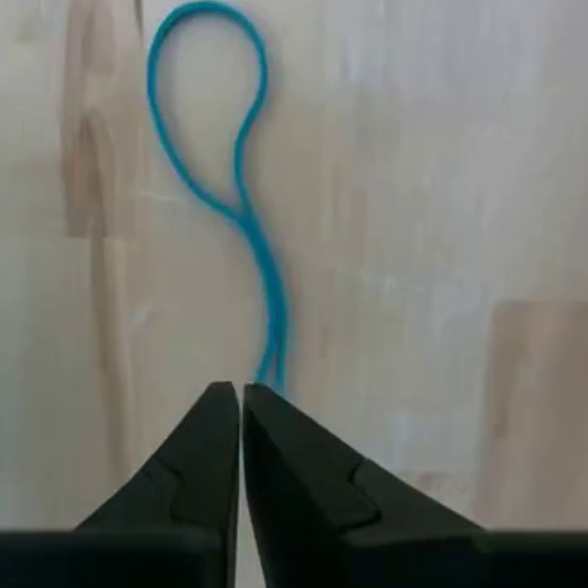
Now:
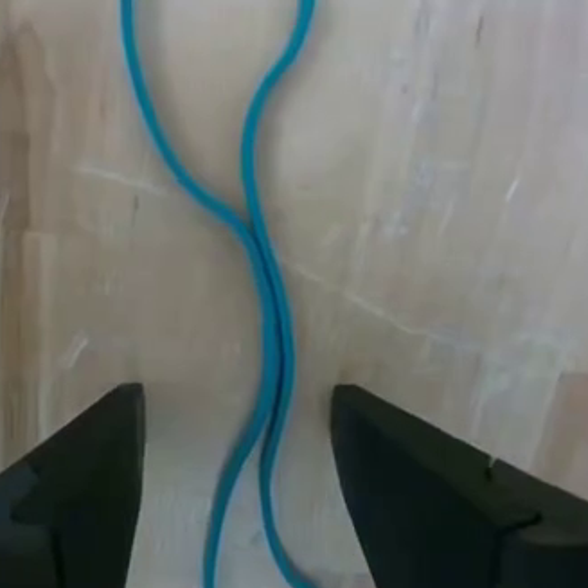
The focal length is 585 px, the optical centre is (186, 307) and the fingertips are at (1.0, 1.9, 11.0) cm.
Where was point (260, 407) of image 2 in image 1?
[270, 340]
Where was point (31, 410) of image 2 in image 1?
[119, 359]
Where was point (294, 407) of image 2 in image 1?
[293, 341]
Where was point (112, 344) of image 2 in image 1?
[167, 306]
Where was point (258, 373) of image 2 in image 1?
[265, 318]
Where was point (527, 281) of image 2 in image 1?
[452, 239]
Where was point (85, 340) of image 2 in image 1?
[149, 306]
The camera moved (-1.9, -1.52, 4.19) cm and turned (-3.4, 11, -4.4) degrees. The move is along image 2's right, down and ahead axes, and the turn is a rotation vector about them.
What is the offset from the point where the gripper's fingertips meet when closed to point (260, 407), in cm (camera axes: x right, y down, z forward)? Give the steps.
Match in image 1: (270, 340)
Lens distortion: small
Without the rotation = (270, 340) rotated by (3.4, -11, 4.4) degrees = (156, 307)
Shift in x = 156 − 260 = -104 px
Pixels from centre = 156 − 186 = -30 px
Depth = (focal length × move right − pixels from centre × move ahead) / shift = (585 × (-1.9) − (-30) × 4.19) / (-104) = (-1111.5 − (-125.7)) / (-104) = -985.8 / (-104) = 9.5 cm
Right of the camera = (x − centre x) × depth / focal length = (260 − 186) × 9.5 / 585 = 1.2 cm
Down from the camera = (y − centre y) × depth / focal length = (407 − 307) × 9.5 / 585 = 1.6 cm
From the fingertips = (right, down, depth) − fingertips = (1.2, 1.6, 9.5) − (1.0, 1.9, 11.0) = (0.2, -0.3, -1.5) cm
If I closed now, would that point be between the fingertips? yes
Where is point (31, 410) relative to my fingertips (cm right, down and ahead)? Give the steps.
Match in image 1: (119, 359)
Lens distortion: small
Without the rotation = (119, 359) rotated by (3.4, -11, 4.4) degrees = (-1, 316)
Shift in y = 316 − 410 = -94 px
Pixels from centre = 316 − 307 = 9 px
Depth = (focal length × move down − pixels from centre × move ahead) / shift = (585 × (-1.52) − 9 × 4.19) / (-94) = (-889.2 − 37.71) / (-94) = -926.91 / (-94) = 9.9 cm
Right of the camera = (x − centre x) × depth / focal length = (31 − 186) × 9.9 / 585 = -2.6 cm
Down from the camera = (y − centre y) × depth / focal length = (410 − 307) × 9.9 / 585 = 1.7 cm
From the fingertips = (right, down, depth) − fingertips = (-2.6, 1.7, 9.9) − (1.0, 1.9, 11.0) = (-3.6, -0.2, -1.1) cm
If I closed now, would that point be between the fingertips? maybe
